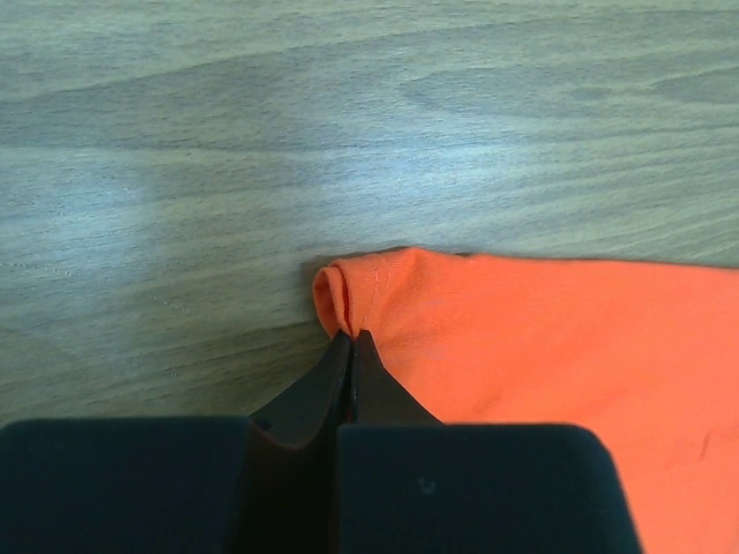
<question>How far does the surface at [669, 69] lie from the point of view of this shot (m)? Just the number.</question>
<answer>0.19</answer>
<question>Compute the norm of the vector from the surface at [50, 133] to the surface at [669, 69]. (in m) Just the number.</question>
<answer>0.22</answer>
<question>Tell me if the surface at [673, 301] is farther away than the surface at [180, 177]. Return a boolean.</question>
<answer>true</answer>
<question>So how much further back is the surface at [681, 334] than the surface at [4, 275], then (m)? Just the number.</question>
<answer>0.10</answer>
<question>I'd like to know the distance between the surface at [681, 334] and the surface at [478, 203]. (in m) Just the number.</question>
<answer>0.14</answer>
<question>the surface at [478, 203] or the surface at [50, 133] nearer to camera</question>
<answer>surface at [50, 133]</answer>
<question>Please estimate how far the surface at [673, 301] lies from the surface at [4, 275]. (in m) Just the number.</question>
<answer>0.26</answer>
